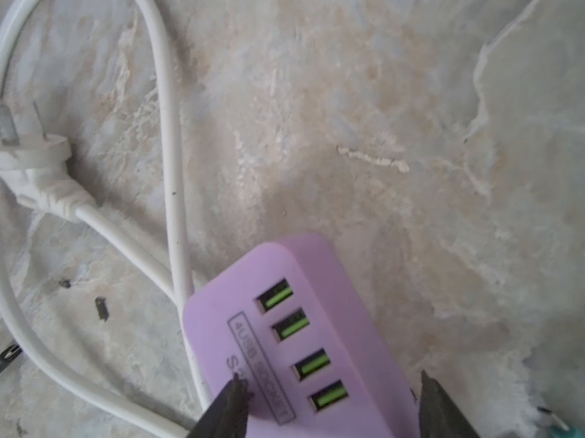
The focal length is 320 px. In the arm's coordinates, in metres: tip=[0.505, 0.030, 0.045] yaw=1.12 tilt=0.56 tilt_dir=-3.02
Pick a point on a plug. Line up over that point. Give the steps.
Plug: pixel (26, 160)
Going straight down, the gripper lands at: (327, 399)
Offset right in the image ≈ -0.143 m
Offset up in the image ≈ 0.076 m
Image right, in the arm's axes = (cos(yaw), sin(yaw)) = (cos(1.12), sin(1.12)) = (0.436, 0.900)
Image up, in the arm's axes = (-sin(yaw), cos(yaw)) = (-0.900, 0.436)
Move = offset right * image right + offset up * image up = -0.143 * (0.436, 0.900) + 0.076 * (-0.900, 0.436) = (-0.131, -0.096) m
Goal = tip + move = (0.505, 0.030) + (-0.131, -0.096) = (0.374, -0.066) m
Distance to move = sqrt((-0.131)^2 + (-0.096)^2) = 0.162 m
Lined up to begin with (within 0.02 m)? 0.162 >= 0.02, so no
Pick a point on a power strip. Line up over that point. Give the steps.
Power strip: pixel (277, 324)
Going straight down, the gripper lands at: (327, 399)
Offset right in the image ≈ -0.014 m
Offset up in the image ≈ 0.021 m
Image right, in the arm's axes = (cos(yaw), sin(yaw)) = (cos(1.12), sin(1.12)) = (0.436, 0.900)
Image up, in the arm's axes = (-sin(yaw), cos(yaw)) = (-0.900, 0.436)
Move = offset right * image right + offset up * image up = -0.014 * (0.436, 0.900) + 0.021 * (-0.900, 0.436) = (-0.025, -0.003) m
Goal = tip + move = (0.505, 0.030) + (-0.025, -0.003) = (0.480, 0.027) m
Distance to move = sqrt((-0.025)^2 + (-0.003)^2) = 0.025 m
Lined up to begin with (within 0.02 m)? 0.025 >= 0.02, so no
